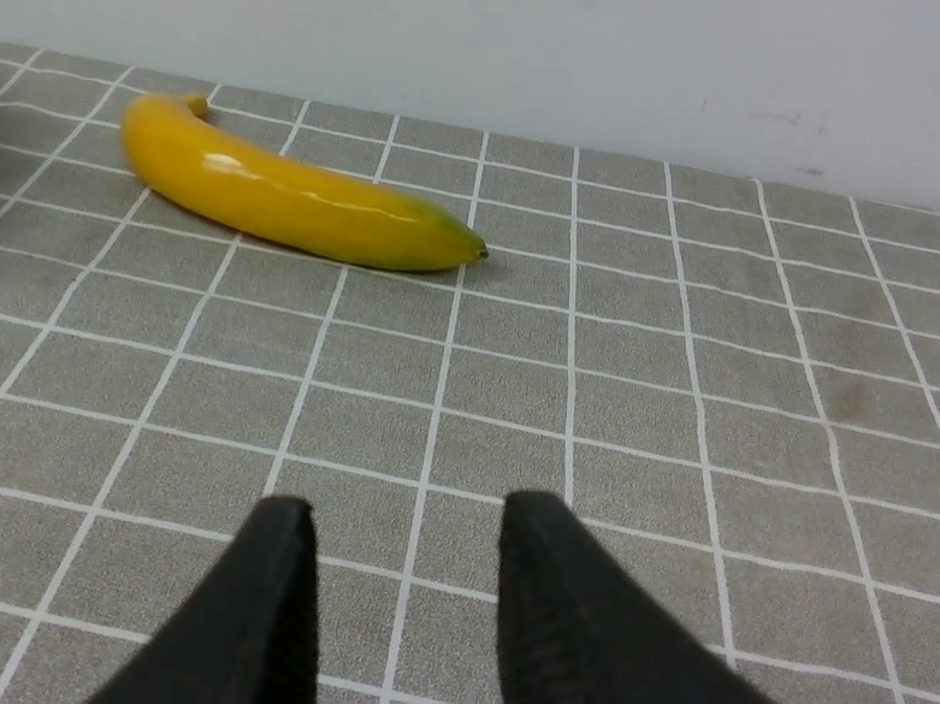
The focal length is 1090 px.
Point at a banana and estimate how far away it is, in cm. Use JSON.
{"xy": [289, 202], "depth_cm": 46.4}
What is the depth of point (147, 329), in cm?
42.2
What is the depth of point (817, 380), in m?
0.44
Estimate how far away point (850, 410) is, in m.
0.43
